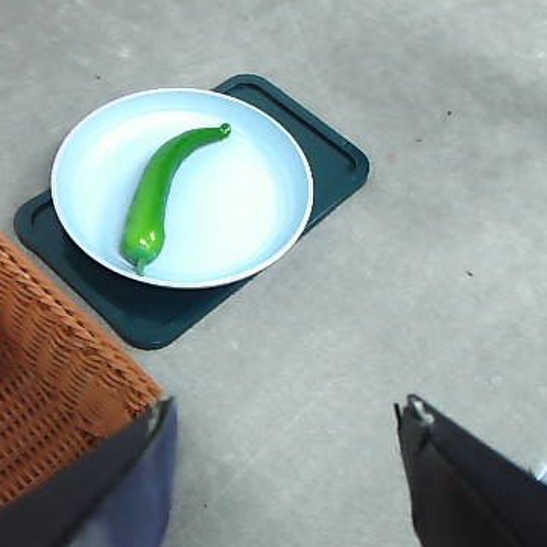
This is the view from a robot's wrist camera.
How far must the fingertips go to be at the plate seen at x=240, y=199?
About 0.448 m.

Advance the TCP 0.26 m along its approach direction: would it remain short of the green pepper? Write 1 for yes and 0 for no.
1

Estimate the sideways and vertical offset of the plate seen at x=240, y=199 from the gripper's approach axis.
0.041 m left; 0.065 m down.

